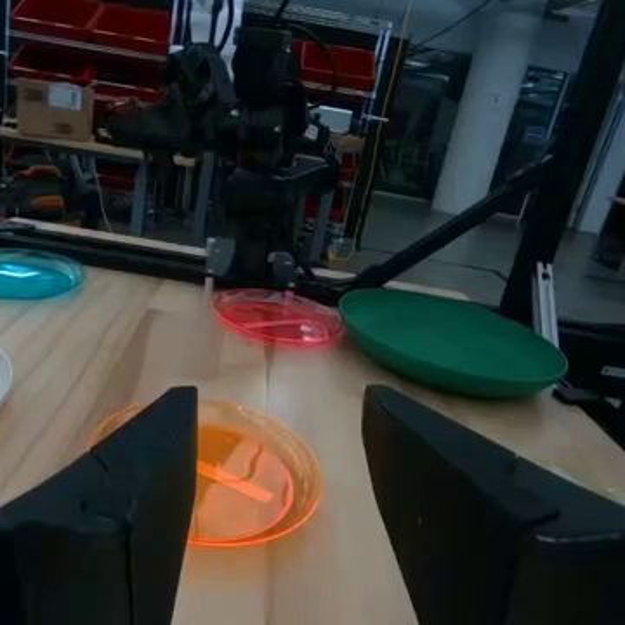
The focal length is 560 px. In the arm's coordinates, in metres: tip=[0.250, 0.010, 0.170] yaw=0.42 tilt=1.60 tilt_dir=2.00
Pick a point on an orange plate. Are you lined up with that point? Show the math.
Orange plate: pixel (221, 469)
Going straight down, the gripper lands: below the image
Error right in the image ≈ 0.006 m
Error up in the image ≈ 0.244 m
Image right, in the arm's axes = (cos(yaw), sin(yaw)) = (cos(0.42), sin(0.42)) = (0.913, 0.408)
Image up, in the arm's axes = (-sin(yaw), cos(yaw)) = (-0.408, 0.913)
Move = error right × image right + error up × image up = 0.006 × (0.913, 0.408) + 0.244 × (-0.408, 0.913) = (-0.094, 0.225) m
New position = tip + move = (0.250, 0.010) + (-0.094, 0.225) = (0.156, 0.235) m
Length of the move = √((-0.094)² + 0.225²) = 0.244 m
Lined up (within 0.02 m)? 0.244 ≥ 0.02, so no
